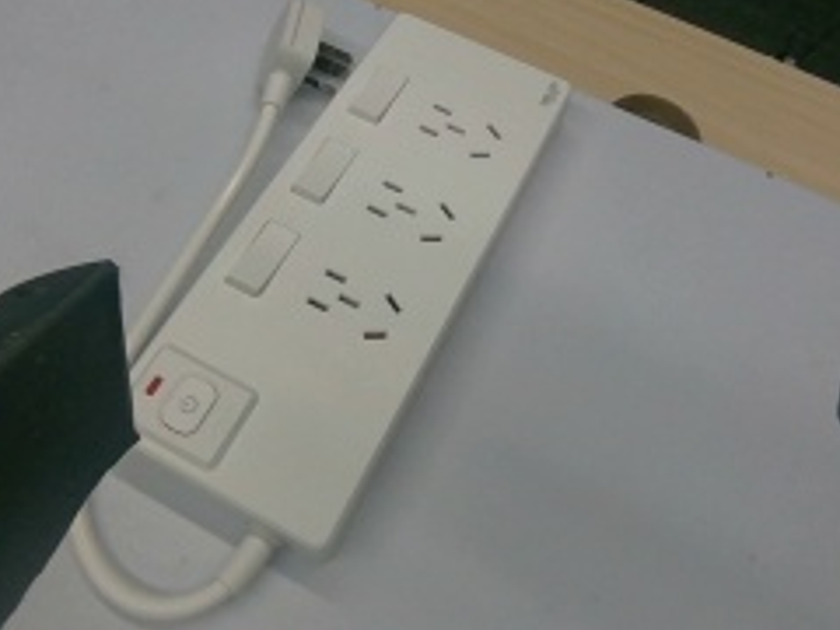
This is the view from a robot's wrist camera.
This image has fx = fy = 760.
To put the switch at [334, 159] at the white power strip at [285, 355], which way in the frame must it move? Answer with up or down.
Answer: down
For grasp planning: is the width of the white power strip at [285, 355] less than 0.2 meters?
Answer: Yes
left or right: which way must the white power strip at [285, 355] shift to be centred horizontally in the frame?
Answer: right
